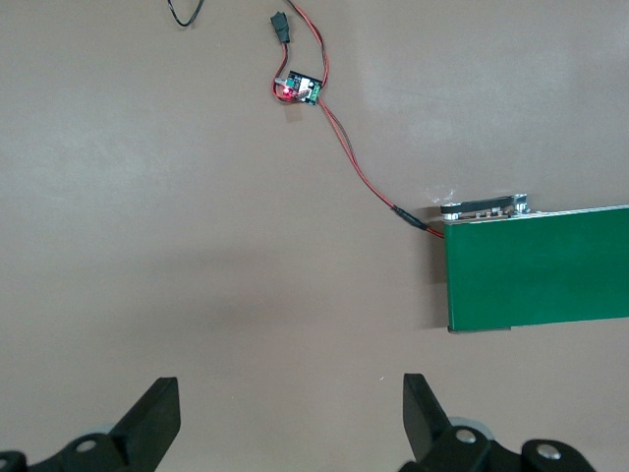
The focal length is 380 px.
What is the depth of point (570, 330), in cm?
58.2
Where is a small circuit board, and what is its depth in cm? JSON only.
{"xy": [300, 86], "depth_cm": 53.2}
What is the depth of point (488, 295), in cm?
51.0
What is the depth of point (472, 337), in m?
0.594
